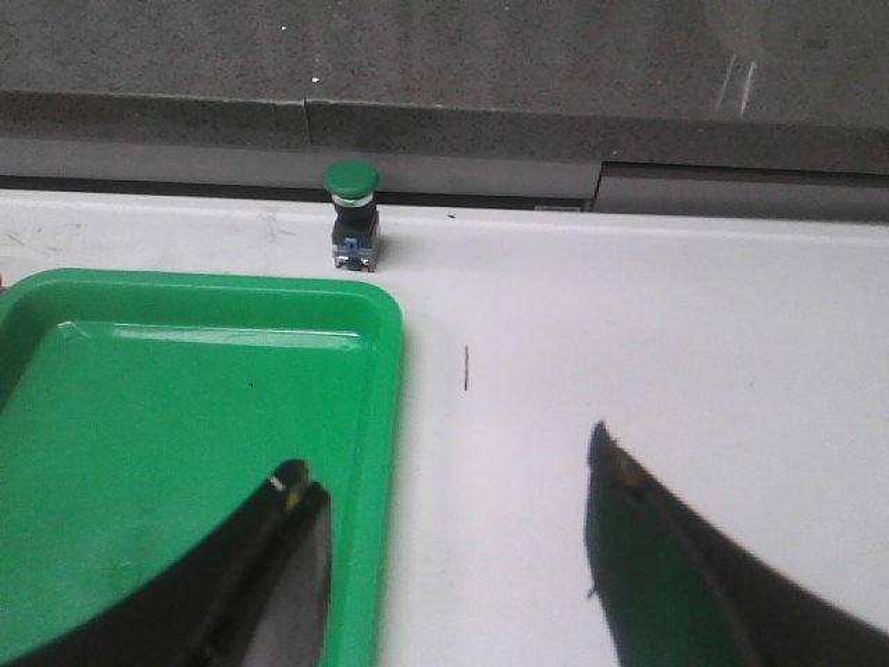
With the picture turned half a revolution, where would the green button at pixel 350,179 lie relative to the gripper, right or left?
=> right
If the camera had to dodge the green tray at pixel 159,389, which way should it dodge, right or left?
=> right
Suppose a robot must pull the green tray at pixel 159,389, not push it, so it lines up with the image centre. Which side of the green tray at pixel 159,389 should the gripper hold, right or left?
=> right
